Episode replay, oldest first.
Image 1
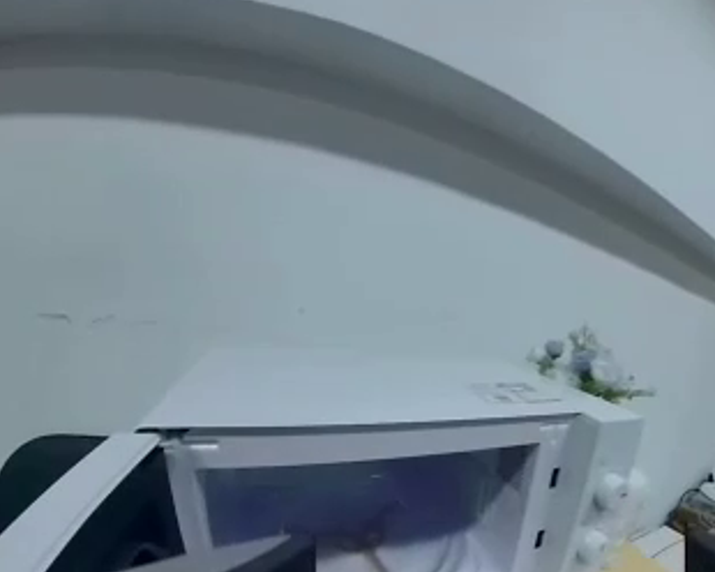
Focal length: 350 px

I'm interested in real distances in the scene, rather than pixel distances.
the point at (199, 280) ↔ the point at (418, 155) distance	18.4 in.
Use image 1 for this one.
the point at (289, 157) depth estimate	26.6 in.
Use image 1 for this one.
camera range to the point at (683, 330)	36.1 in.
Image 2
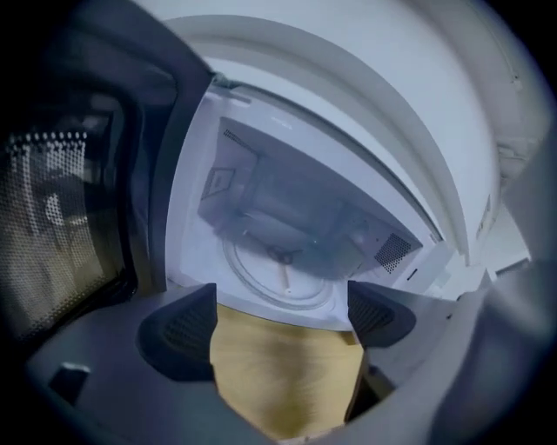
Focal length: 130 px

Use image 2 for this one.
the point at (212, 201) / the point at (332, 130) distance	9.0 in.
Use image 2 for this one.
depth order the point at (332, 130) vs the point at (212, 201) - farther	The point at (212, 201).
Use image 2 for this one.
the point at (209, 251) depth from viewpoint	7.2 in.
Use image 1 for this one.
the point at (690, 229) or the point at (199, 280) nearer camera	The point at (199, 280).
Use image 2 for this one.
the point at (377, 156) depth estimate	3.5 in.
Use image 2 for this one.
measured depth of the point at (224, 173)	8.9 in.
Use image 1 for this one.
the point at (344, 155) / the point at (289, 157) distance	3.9 in.
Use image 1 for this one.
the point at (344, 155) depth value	27.3 in.
